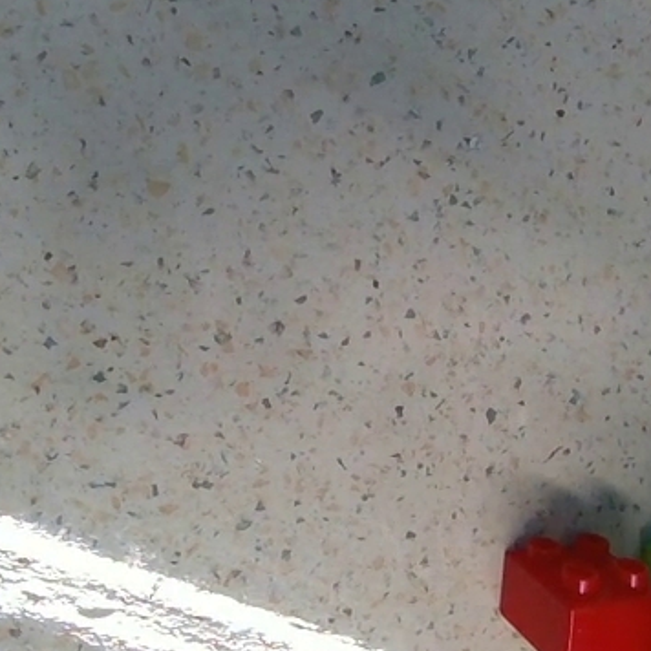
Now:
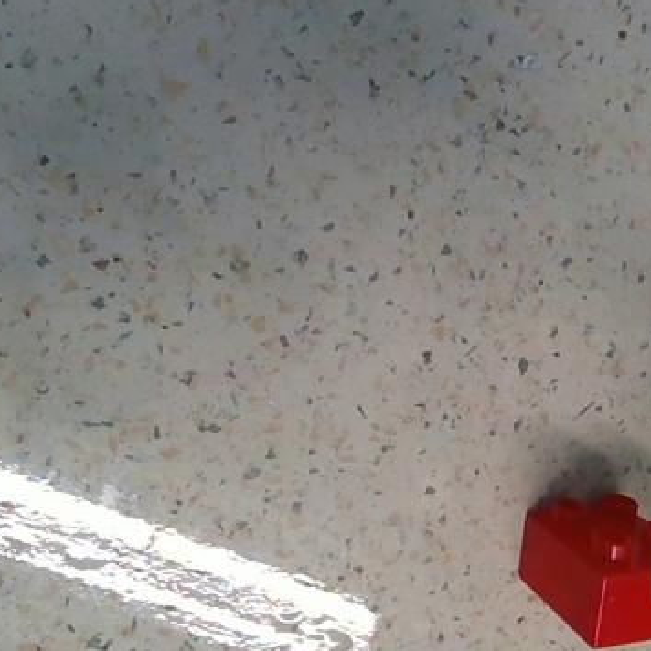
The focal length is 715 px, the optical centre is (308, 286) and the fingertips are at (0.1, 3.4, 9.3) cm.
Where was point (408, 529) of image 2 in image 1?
[392, 571]
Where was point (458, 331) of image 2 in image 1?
[427, 387]
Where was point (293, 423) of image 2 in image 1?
[278, 477]
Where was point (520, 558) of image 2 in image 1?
[501, 596]
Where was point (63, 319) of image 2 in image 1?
[68, 392]
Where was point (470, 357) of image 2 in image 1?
[440, 409]
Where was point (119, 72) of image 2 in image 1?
[110, 178]
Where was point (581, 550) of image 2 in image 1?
[552, 586]
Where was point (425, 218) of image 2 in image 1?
[389, 286]
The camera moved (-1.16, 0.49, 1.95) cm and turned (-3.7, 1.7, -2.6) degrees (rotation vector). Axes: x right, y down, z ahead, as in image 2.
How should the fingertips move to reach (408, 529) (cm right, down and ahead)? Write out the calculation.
Match in image 1: (392, 571)
Lens distortion: small
Corrected for the turn = (392, 571) rotated by (3.7, -1.7, 2.6) degrees = (357, 521)
Shift in x = 357 - 408 = -51 px
Pixels from centre = 357 - 308 = 49 px
Depth = (focal length × move right - pixels from centre × move ahead) / shift = (715 × (-1.16) - 49 × 1.95) / (-51) = (-829.4 - 95.55) / (-51) = -924.95 / (-51) = 18.1 cm
Right of the camera = (x - centre x) × depth / focal length = (408 - 308) × 18.1 / 715 = 2.5 cm
Down from the camera = (y - centre y) × depth / focal length = (529 - 286) × 18.1 / 715 = 6.2 cm
From the fingertips = (right, down, depth) - fingertips = (2.5, 6.2, 18.1) - (0.1, 3.4, 9.3) = (2.4, 2.8, 8.8) cm
If I closed now, would that point be between the fingertips? no
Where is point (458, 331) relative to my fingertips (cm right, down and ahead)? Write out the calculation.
Match in image 1: (427, 387)
Lens distortion: small
Corrected for the turn = (427, 387) rotated by (3.7, -1.7, 2.6) degrees = (401, 345)
Shift in x = 401 - 458 = -57 px
Pixels from centre = 401 - 308 = 93 px
Depth = (focal length × move right - pixels from centre × move ahead) / shift = (715 × (-1.16) - 93 × 1.95) / (-57) = (-829.4 - 181.35) / (-57) = -1010.75 / (-57) = 17.7 cm
Right of the camera = (x - centre x) × depth / focal length = (458 - 308) × 17.7 / 715 = 3.7 cm
Down from the camera = (y - centre y) × depth / focal length = (331 - 286) × 17.7 / 715 = 1.1 cm
From the fingertips = (right, down, depth) - fingertips = (3.7, 1.1, 17.7) - (0.1, 3.4, 9.3) = (3.6, -2.3, 8.4) cm
If I closed now, would that point be between the fingertips? no
